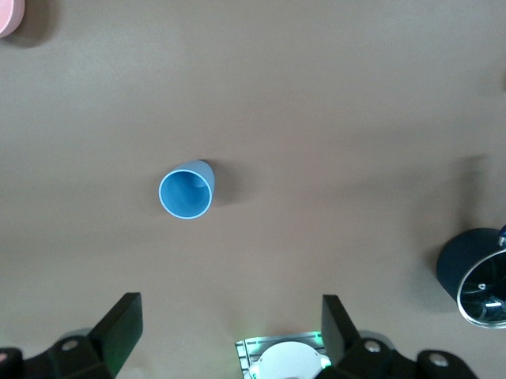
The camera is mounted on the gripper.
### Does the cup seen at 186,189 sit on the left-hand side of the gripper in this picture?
Yes.

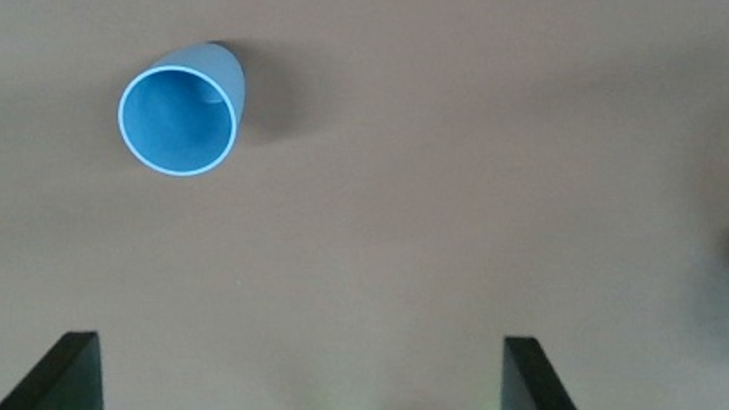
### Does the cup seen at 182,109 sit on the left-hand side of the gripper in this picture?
Yes.

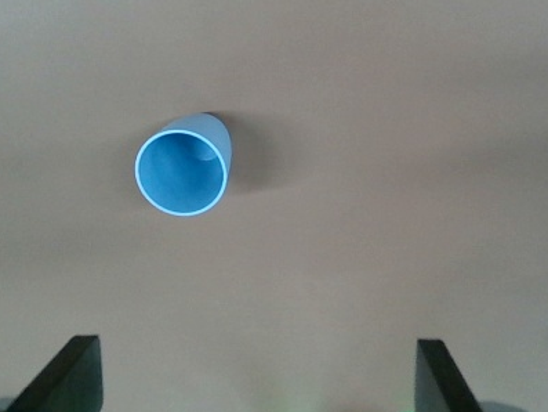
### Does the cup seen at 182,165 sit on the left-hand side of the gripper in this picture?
Yes.

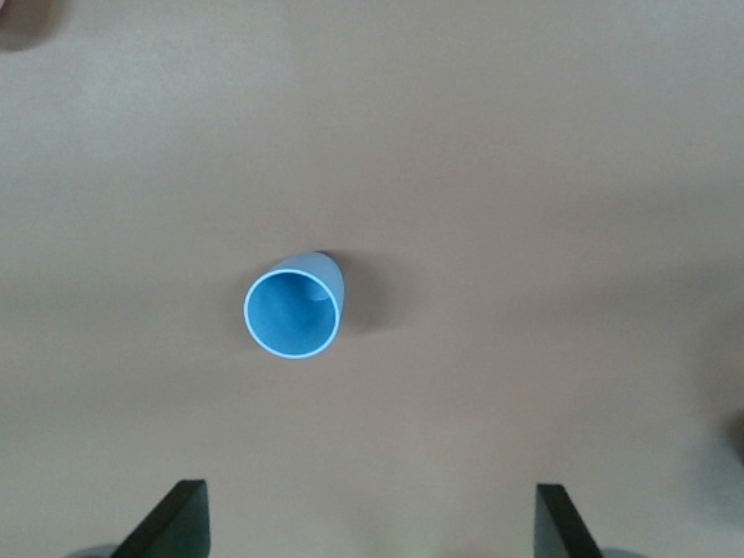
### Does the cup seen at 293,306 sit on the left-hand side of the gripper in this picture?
Yes.

